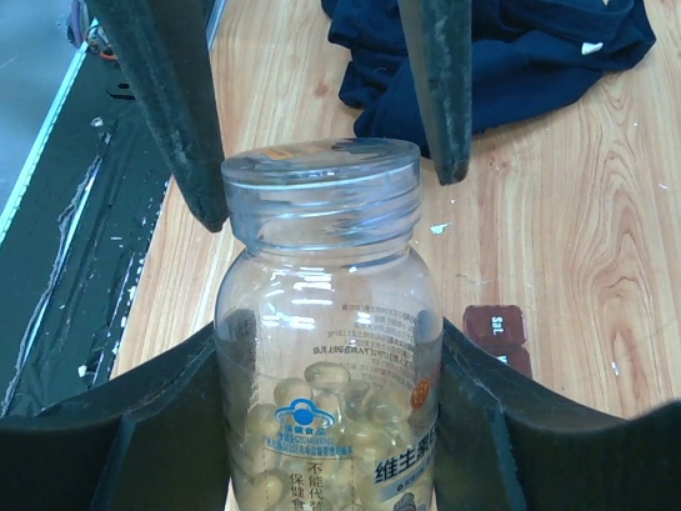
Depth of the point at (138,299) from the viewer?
14.5 in

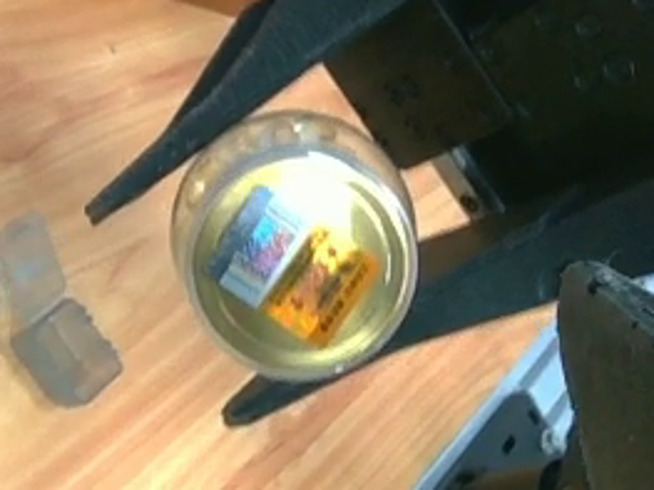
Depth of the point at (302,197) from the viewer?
6.4 in

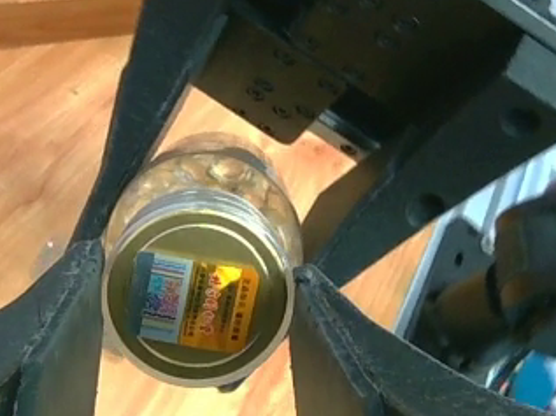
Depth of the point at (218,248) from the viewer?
5.4 in

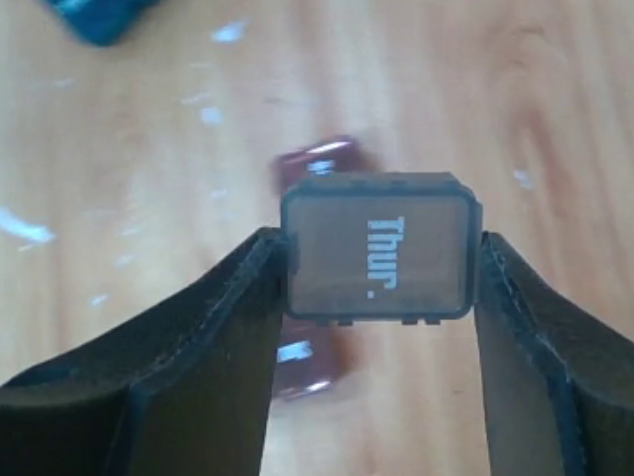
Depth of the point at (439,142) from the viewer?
12.5 in

